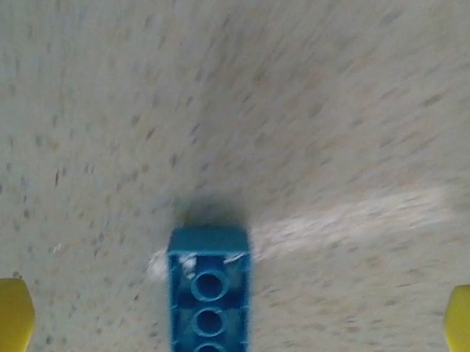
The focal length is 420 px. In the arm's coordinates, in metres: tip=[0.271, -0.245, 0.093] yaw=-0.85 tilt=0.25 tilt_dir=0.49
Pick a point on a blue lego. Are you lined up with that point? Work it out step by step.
Blue lego: at (207, 257)
Where the gripper would land: (226, 190)
Error right in the picture ≈ -0.008 m
Error up in the picture ≈ -0.020 m
Picture right, in the arm's axes = (cos(yaw), sin(yaw)) = (cos(-0.85), sin(-0.85)) = (0.660, -0.751)
Picture up, in the arm's axes = (-sin(yaw), cos(yaw)) = (0.751, 0.660)
Move = error right · picture right + error up · picture up = -0.008 · (0.660, -0.751) + (-0.020) · (0.751, 0.660) = (-0.020, -0.007) m
Target = tip + move = (0.271, -0.245) + (-0.020, -0.007) = (0.251, -0.252) m
Length of the move = √((-0.020)² + (-0.007)²) = 0.021 m
Lined up (within 0.02 m)? 0.021 ≥ 0.02, so no
